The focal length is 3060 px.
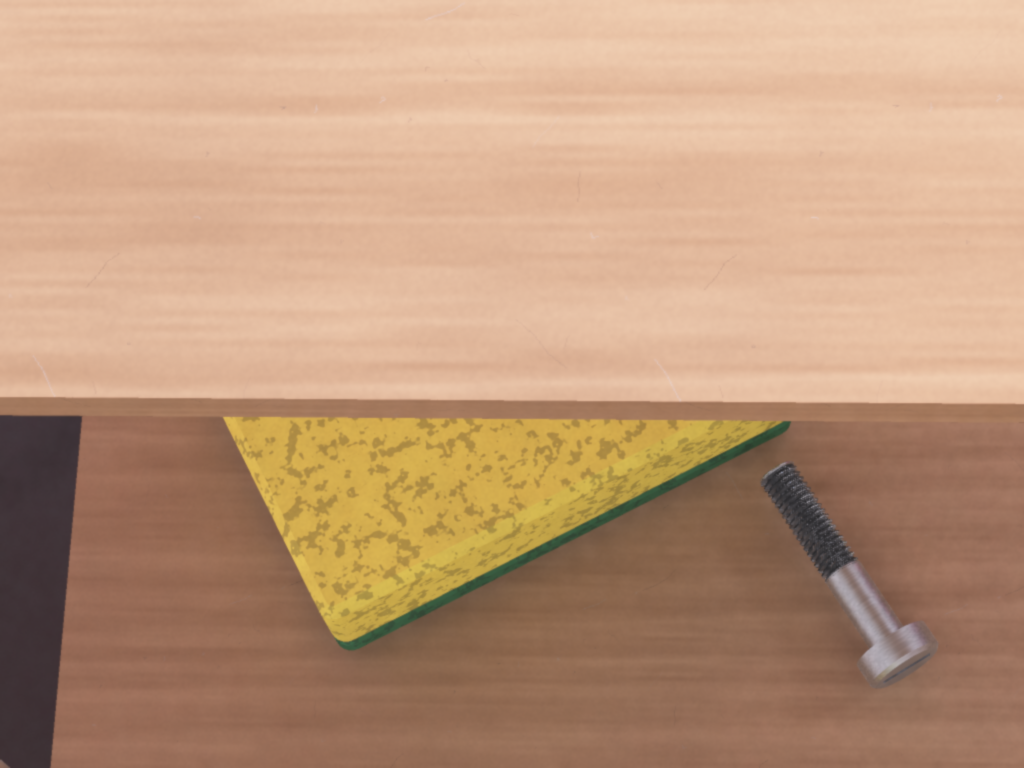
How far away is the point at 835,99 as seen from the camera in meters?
0.34

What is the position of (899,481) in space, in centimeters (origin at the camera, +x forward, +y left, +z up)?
(59.8, -7.6, -1.9)

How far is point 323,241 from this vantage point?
345 millimetres

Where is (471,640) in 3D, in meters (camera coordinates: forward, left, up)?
(0.595, 0.008, -0.050)

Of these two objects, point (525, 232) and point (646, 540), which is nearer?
point (525, 232)

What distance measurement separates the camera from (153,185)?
1.145ft

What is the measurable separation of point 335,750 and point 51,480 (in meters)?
0.33

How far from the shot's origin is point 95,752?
1.951ft

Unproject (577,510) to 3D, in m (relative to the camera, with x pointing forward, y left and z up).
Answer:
(0.584, -0.013, -0.024)

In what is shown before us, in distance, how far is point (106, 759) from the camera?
594 millimetres

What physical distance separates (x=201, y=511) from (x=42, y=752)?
0.28 m

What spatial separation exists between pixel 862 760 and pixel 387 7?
0.875 ft

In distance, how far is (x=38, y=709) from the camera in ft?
2.87

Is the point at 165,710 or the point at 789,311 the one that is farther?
the point at 165,710

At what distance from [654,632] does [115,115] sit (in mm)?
263

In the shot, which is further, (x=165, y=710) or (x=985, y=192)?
(x=165, y=710)

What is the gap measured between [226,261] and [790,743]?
10.46 inches

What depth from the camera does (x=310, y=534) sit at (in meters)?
0.58

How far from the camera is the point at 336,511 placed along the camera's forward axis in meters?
0.58

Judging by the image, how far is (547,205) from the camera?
34.4 cm

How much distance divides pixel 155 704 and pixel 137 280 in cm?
26.4
